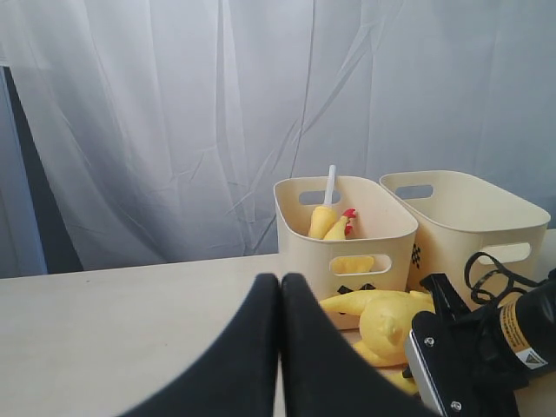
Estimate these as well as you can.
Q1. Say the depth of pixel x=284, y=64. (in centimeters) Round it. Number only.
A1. 81

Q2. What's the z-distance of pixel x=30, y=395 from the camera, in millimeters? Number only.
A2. 485

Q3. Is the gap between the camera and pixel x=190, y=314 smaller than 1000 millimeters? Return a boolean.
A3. true

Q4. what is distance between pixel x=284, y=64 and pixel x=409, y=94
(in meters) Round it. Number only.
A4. 0.27

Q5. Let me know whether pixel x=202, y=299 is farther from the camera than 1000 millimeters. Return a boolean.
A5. false

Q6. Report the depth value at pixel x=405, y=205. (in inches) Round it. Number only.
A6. 25

